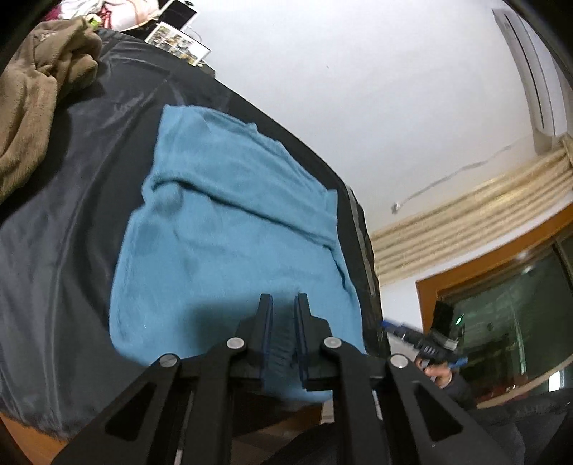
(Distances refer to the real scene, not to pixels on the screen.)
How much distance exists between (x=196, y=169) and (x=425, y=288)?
1.315 metres

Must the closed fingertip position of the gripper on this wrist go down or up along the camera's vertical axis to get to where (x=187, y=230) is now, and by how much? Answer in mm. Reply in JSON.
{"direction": "up", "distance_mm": 50}

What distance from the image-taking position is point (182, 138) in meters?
0.248

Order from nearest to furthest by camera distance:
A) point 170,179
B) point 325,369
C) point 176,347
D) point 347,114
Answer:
point 325,369
point 176,347
point 170,179
point 347,114

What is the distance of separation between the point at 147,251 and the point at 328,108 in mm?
992

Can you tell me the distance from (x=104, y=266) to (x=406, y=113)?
1176 mm

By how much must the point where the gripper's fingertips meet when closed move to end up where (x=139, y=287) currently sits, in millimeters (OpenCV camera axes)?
(-129, 4, 34)

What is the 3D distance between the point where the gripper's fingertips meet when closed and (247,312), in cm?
13.6

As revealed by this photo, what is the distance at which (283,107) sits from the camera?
0.886m

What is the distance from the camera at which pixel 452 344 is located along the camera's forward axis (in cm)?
26.5

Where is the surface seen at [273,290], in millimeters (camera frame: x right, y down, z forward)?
(-14, 63, 299)

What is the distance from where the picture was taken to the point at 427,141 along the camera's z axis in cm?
87.4

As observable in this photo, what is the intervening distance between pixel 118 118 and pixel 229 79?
828 millimetres

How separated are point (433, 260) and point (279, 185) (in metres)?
1.127

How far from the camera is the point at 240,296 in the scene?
0.253 meters

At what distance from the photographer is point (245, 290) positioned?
0.263 metres

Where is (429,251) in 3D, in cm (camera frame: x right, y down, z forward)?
(84.9, 4.4, 109.1)

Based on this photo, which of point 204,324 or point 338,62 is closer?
point 204,324

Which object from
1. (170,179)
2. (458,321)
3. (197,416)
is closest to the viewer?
(197,416)

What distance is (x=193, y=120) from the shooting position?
27.8cm

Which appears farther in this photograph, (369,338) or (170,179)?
(369,338)

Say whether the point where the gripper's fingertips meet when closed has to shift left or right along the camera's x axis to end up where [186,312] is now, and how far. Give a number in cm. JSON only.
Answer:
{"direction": "left", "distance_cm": 9.5}

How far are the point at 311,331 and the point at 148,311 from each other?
6.00 inches

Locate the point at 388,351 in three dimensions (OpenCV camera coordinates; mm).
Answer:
(312, 320, 553)

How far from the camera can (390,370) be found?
0.205 ft

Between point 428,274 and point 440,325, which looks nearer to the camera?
point 440,325

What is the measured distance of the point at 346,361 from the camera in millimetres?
69
